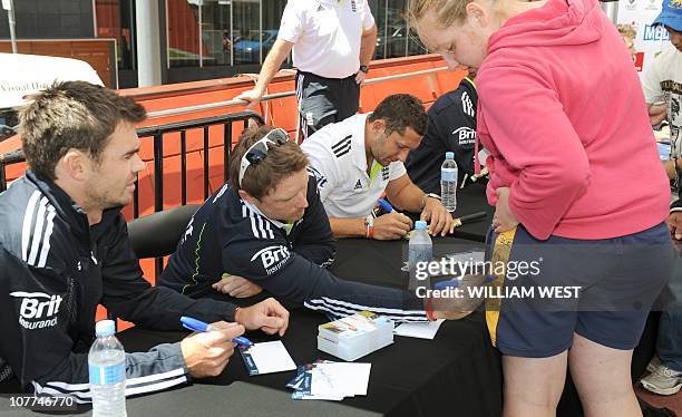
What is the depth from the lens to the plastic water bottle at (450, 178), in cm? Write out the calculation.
Edges: (450, 151), (448, 211)
Physical size across the line of sight ≈ 26.0 cm
Size in pixels = √((450 − 448)² + (211 − 151)²) = 60 px
Focal length ≈ 700 px
Depth = focal length × physical size ÷ size in pixels = 700 × 26.0 ÷ 60 = 303.3 cm
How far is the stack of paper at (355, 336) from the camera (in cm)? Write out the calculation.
Edges: (317, 347), (394, 323)
Physical size across the line of sight ≈ 18.7 cm
Size in pixels = √((394 − 317)² + (347 − 323)²) = 81 px
Depth = focal length × physical size ÷ size in pixels = 700 × 18.7 ÷ 81 = 161.6 cm
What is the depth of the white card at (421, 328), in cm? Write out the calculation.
Edges: (393, 329), (440, 325)
Physical size across the line of sight ≈ 11.8 cm
Size in pixels = √((440 − 393)² + (329 − 325)²) = 47 px
Depth = focal length × physical size ÷ size in pixels = 700 × 11.8 ÷ 47 = 175.7 cm
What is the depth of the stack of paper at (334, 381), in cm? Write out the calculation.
Edges: (286, 385), (367, 388)
Physical size across the line of sight ≈ 17.1 cm
Size in pixels = √((367 − 286)² + (388 − 385)²) = 81 px
Depth = focal length × physical size ÷ size in pixels = 700 × 17.1 ÷ 81 = 147.8 cm
